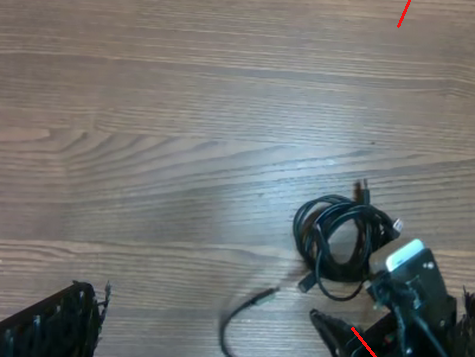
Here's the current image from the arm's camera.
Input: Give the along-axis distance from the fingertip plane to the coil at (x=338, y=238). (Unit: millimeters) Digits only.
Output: 306
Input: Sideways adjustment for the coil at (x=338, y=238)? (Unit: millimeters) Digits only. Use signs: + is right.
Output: 58
